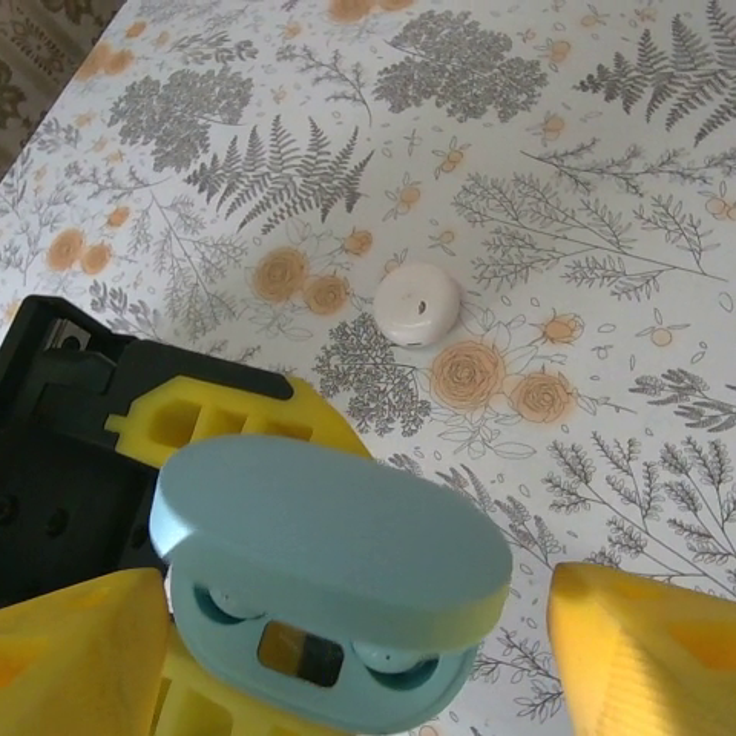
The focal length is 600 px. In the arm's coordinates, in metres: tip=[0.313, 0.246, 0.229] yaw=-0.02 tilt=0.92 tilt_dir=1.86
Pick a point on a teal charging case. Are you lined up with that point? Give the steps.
Teal charging case: at (331, 568)
Spot straight below the gripper: (358, 595)
Offset right in the picture ≈ 0.001 m
Offset up in the picture ≈ 0.003 m
Picture right, in the arm's axes = (cos(yaw), sin(yaw)) = (cos(-0.02), sin(-0.02)) = (1.000, -0.020)
Picture up, in the arm's axes = (-sin(yaw), cos(yaw)) = (0.020, 1.000)
Move = offset right · picture right + offset up · picture up = 0.001 · (1.000, -0.020) + 0.003 · (0.020, 1.000) = (0.001, 0.003) m
New position = tip + move = (0.313, 0.246) + (0.001, 0.003) = (0.314, 0.249) m
Distance to move = √(0.001² + 0.003²) = 0.003 m
Lined up (within 0.02 m)? 0.003 < 0.02, so yes
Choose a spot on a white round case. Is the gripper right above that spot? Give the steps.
White round case: at (416, 302)
Spot straight below the gripper: (358, 595)
Offset right in the picture ≈ -0.036 m (measured parallel to the ground, though from here the point appears right of the landing spot)
Offset up in the picture ≈ 0.162 m
Picture right, in the arm's axes = (cos(yaw), sin(yaw)) = (cos(-0.02), sin(-0.02)) = (1.000, -0.020)
Picture up, in the arm's axes = (-sin(yaw), cos(yaw)) = (0.020, 1.000)
Move = offset right · picture right + offset up · picture up = -0.036 · (1.000, -0.020) + 0.162 · (0.020, 1.000) = (-0.033, 0.163) m
New position = tip + move = (0.313, 0.246) + (-0.033, 0.163) = (0.280, 0.409) m
Distance to move = √((-0.033)² + 0.163²) = 0.166 m
Lined up (within 0.02 m)? 0.166 ≥ 0.02, so no
